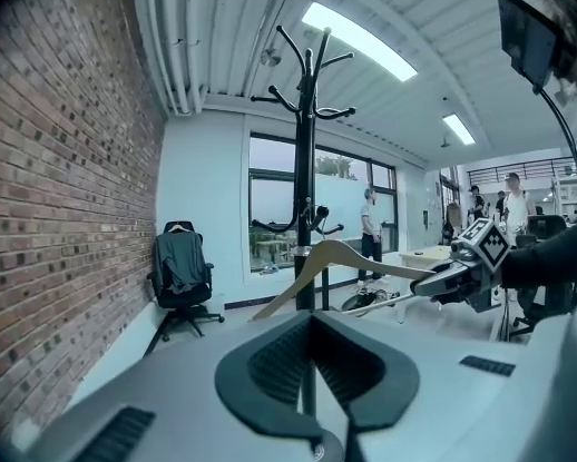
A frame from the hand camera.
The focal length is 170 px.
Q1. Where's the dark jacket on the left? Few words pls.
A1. On the black office chair

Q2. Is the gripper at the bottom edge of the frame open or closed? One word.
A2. Open

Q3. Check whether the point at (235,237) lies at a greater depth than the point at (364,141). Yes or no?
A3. no

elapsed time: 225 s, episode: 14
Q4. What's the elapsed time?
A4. The elapsed time is 225 s.

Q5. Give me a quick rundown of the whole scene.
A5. It's an indoor room with a brick wall on the left, a white wall with windows, and several people in the background on the right. A black coat rack stands in the middle, with a wooden hanger held in front of it by a gripper coming in from the right. A dark jacket is draped on an office chair near the brick wall.

